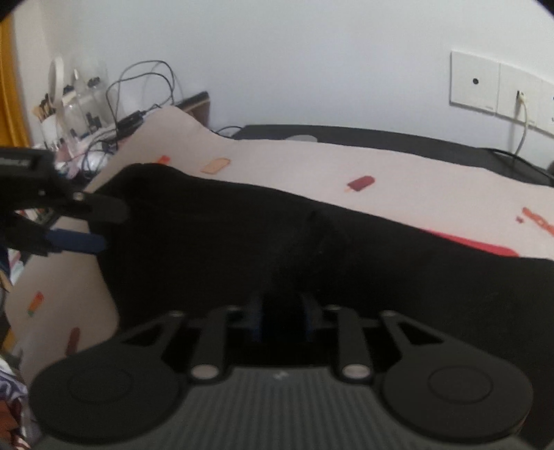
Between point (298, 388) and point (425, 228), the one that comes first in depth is point (298, 388).
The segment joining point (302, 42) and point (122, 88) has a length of 592 millimeters.
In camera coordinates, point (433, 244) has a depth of 176 millimeters.
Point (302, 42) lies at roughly 340 millimeters from the camera.
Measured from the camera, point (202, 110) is 511 millimeters away.
